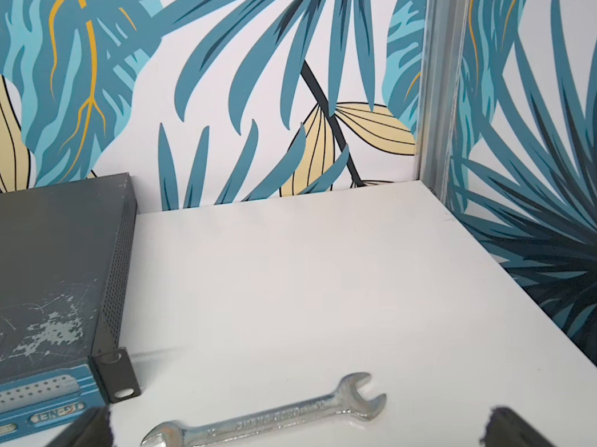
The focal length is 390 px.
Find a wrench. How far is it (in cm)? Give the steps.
Pixel: (181, 437)
Endpoints: (166, 446), (361, 396)
Size in pixels = √((361 − 166)² + (446 − 396)²) = 201 px
Physical size ≈ 12.2 cm
Depth = focal length × physical size ÷ size in pixels = 390 × 12.2 ÷ 201 = 23.7 cm
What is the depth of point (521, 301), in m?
0.32
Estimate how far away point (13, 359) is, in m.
0.24
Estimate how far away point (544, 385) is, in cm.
25.2
